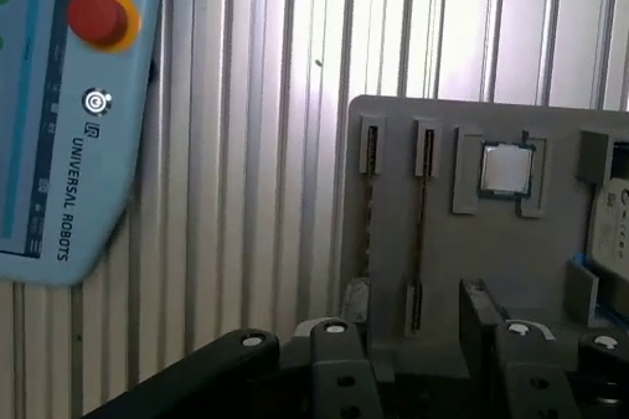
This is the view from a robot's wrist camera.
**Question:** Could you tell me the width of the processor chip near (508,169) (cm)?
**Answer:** approximately 3.3 centimeters

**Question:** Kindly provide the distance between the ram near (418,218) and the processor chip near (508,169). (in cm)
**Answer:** approximately 6.9 centimeters

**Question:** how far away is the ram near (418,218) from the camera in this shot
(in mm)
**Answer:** approximately 336 millimeters

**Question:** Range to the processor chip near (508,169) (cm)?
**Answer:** approximately 32.5 centimeters

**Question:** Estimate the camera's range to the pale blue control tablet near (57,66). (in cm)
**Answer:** approximately 29.5 centimeters

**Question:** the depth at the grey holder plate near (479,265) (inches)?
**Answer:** approximately 13.5 inches

